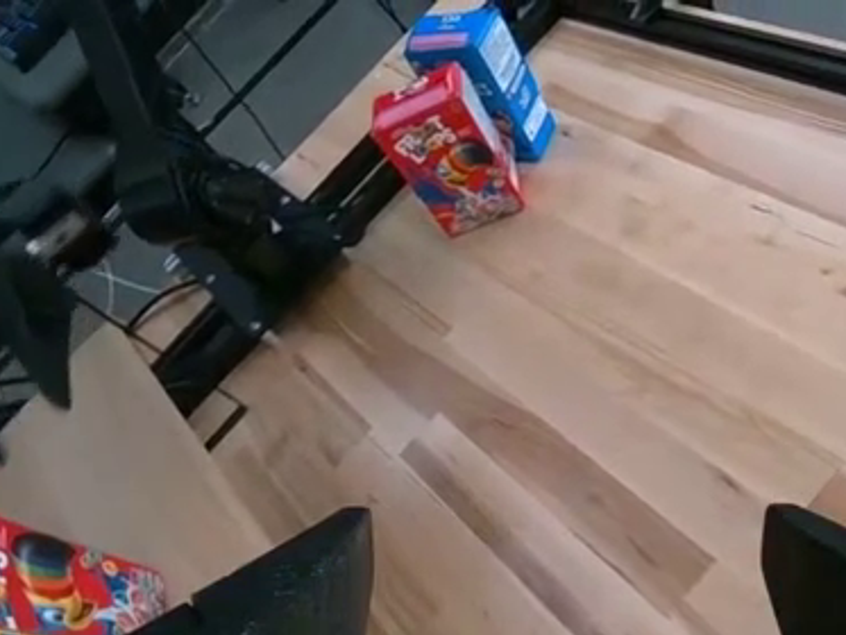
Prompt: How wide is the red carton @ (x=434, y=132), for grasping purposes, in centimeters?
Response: roughly 7.9 cm

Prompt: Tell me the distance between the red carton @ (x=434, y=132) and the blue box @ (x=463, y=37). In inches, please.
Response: 2.9 in or so.

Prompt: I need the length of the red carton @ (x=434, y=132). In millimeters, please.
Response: It's about 126 mm long.

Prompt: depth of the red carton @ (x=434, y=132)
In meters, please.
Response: Approximately 0.548 m.

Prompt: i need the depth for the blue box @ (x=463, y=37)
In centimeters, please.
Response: 54.5 cm from the camera.

